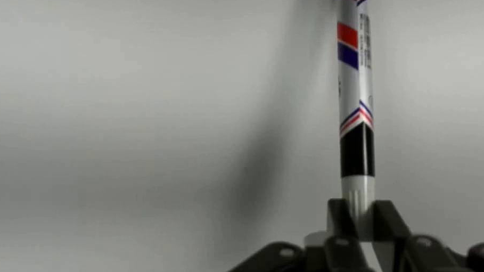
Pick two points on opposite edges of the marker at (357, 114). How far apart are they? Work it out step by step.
Real size ≈ 1.4 cm
Endpoints: (340, 115), (372, 114)
Size in pixels = √((372 - 340)² + (115 - 114)²) = 32 px
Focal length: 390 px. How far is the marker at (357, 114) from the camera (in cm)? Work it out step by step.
Depth = focal length × real size / size in pixels = 390 × 1.4 / 32 = 17.1 cm
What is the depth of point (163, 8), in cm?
20.9
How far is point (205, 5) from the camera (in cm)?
20.8
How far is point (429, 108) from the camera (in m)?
0.218
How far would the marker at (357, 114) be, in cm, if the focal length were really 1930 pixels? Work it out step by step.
Depth = focal length × real size / size in pixels = 1930 × 1.4 / 32 = 84.4 cm
